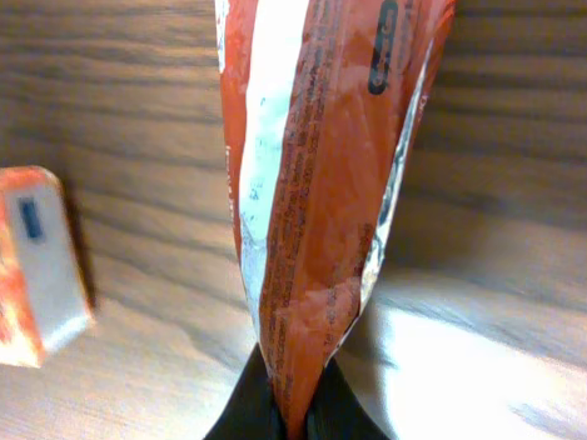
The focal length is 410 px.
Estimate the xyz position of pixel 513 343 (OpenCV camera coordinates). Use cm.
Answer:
(5.3, 3.0, 9.8)

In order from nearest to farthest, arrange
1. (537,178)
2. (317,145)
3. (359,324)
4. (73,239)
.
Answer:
(317,145) → (537,178) → (359,324) → (73,239)

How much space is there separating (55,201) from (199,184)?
47 mm

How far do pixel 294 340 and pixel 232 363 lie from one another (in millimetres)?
64

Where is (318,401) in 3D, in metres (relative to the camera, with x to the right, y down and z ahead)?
(0.004, 0.028, 0.063)

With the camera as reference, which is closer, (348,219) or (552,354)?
(348,219)

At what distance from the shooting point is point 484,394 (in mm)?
104

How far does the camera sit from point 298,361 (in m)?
0.069

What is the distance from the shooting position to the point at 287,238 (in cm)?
6.6

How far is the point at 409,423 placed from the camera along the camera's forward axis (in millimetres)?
112

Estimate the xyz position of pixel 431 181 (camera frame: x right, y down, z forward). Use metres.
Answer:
(0.032, -0.009, 0.094)

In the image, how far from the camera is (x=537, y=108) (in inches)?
3.32

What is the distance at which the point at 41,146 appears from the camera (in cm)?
12.4

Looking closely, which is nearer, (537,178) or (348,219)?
(348,219)

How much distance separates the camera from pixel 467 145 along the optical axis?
0.295 feet

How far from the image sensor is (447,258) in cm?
9.8

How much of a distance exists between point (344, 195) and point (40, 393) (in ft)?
0.523

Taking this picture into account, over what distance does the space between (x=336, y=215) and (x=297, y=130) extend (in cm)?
1.5

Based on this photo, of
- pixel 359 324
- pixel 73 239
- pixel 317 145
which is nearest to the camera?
pixel 317 145

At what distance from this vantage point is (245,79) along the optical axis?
0.210 ft

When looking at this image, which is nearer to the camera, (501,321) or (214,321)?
(501,321)

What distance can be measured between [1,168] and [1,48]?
0.124 feet

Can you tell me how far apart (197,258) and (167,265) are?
0.011 meters
